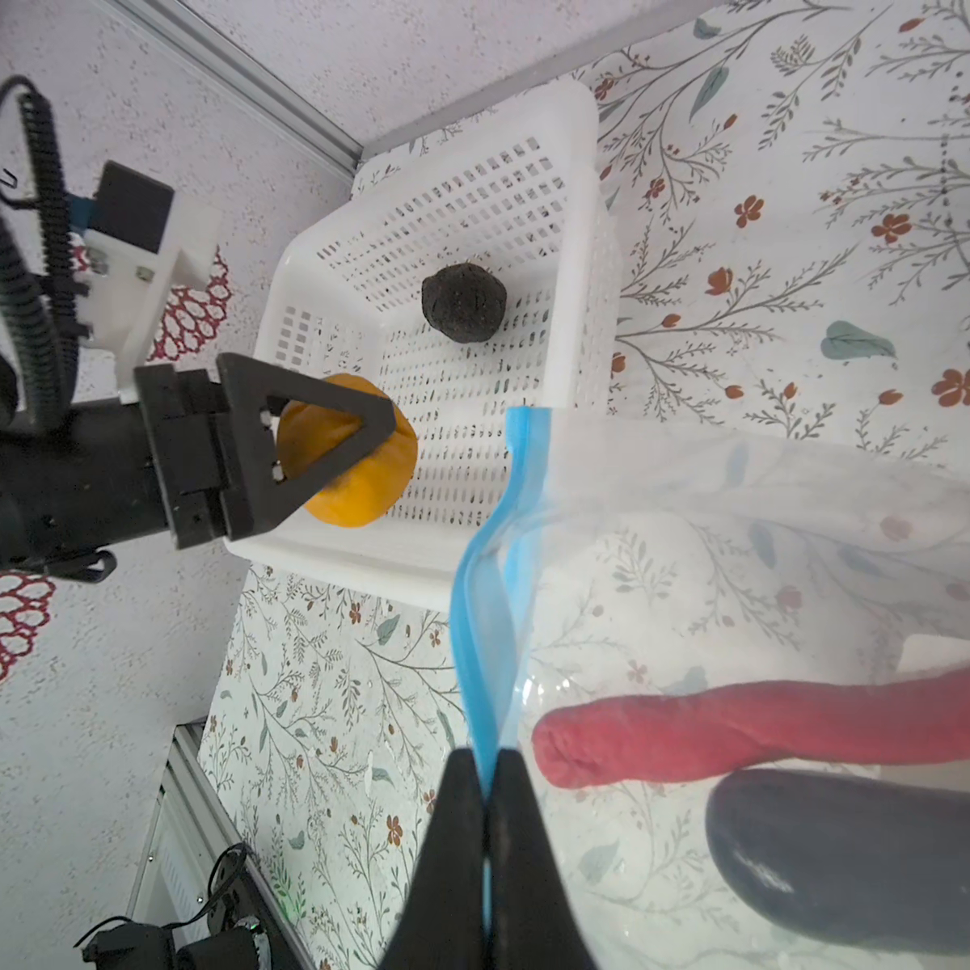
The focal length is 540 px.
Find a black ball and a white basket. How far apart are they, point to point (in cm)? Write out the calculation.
Black ball: at (463, 291), depth ≈ 38.4 cm
White basket: at (495, 204), depth ≈ 36.5 cm
Difference across the image ≈ 5.4 cm
Depth difference = 38.4 − 36.5 = 1.9 cm
Distance = √(difference across the image² + depth difference²) = √(5.4² + 1.9²) = 5.7 cm
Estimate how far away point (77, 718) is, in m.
0.617
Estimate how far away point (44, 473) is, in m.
0.194
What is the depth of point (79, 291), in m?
0.217
